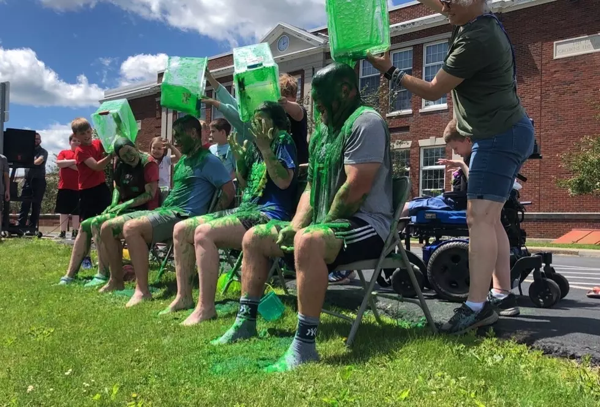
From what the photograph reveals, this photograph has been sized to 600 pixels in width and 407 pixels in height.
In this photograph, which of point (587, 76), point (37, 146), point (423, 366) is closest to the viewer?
point (423, 366)

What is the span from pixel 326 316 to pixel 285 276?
1.60 metres

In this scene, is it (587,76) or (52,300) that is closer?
(52,300)

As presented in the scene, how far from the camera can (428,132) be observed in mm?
19406

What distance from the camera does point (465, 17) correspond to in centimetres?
293

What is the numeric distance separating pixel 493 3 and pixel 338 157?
690 inches

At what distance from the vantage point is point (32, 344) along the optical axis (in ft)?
10.2

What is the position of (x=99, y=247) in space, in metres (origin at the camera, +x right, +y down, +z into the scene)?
(-2.19, 0.49, 5.50)

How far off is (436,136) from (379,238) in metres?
17.3

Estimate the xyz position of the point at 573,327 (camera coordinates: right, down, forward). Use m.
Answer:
(1.75, 0.79, 3.21)

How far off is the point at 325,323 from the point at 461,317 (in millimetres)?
934

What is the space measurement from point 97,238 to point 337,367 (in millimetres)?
3801

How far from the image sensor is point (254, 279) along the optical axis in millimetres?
3092

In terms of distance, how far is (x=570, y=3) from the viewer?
16.5 meters

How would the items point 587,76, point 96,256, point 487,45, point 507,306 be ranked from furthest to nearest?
point 587,76
point 96,256
point 507,306
point 487,45

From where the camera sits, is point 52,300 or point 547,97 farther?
point 547,97

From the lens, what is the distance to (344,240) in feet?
8.64

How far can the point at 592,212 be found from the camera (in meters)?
16.1

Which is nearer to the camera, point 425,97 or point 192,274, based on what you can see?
point 425,97

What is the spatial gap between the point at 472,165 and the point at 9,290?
4673 millimetres

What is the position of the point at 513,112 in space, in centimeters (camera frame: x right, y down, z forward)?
(127, -54, 298)

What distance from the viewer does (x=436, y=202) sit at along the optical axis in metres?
4.70

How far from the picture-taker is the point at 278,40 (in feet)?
80.4
